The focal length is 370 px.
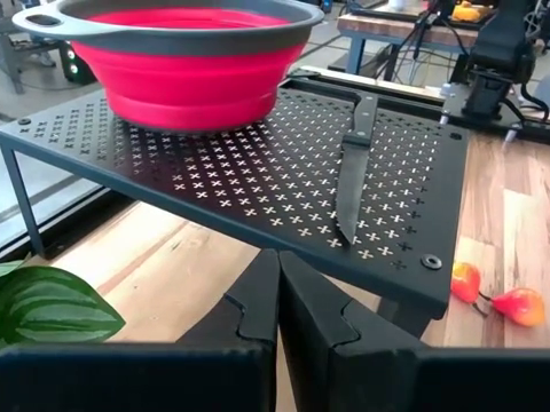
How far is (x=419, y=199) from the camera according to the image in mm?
233

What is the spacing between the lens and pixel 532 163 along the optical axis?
0.601m

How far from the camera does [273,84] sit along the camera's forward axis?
269mm

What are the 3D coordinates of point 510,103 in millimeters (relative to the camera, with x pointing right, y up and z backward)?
(407, 178, -679)

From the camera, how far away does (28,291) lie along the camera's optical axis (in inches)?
6.81

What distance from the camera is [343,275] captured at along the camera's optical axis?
18.1 cm

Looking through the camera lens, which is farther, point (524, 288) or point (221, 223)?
point (524, 288)

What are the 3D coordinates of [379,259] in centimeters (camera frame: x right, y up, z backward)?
(5.0, -2.6, -18.4)

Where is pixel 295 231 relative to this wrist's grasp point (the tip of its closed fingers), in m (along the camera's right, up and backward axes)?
(0.010, 0.007, -0.084)

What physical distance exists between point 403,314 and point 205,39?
17.7cm

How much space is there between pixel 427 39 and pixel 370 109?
5.288 feet

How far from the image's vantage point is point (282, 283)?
0.282 ft

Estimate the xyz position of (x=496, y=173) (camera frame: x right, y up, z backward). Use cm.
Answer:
(31.9, 4.7, -56.3)

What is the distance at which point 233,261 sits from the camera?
1.194 feet

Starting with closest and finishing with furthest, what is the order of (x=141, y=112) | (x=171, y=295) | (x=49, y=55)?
1. (x=141, y=112)
2. (x=171, y=295)
3. (x=49, y=55)

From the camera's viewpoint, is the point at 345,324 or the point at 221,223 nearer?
the point at 345,324

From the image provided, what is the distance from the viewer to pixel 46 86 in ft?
9.965

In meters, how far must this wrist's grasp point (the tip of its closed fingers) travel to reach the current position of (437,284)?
0.099

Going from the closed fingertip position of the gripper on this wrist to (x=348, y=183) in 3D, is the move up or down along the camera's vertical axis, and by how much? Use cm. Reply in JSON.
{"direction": "up", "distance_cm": 3.4}

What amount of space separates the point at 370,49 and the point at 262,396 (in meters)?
2.330

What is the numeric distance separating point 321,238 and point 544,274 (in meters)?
0.324

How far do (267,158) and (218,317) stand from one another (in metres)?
0.196

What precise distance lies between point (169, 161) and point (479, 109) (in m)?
0.634

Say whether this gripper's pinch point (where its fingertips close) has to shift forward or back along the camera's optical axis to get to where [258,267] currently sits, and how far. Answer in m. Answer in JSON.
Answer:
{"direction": "back", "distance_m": 0.018}

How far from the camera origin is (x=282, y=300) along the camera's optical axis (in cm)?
8.6

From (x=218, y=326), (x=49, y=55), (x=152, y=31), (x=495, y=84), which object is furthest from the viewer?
(x=49, y=55)

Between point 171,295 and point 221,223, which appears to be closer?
point 221,223
